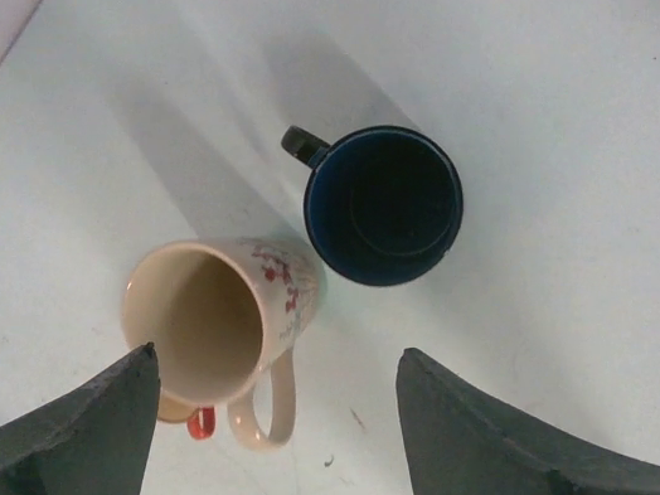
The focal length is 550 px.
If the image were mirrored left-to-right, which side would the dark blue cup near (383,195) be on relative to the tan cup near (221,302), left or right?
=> left
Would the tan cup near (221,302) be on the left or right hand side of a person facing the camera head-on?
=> right
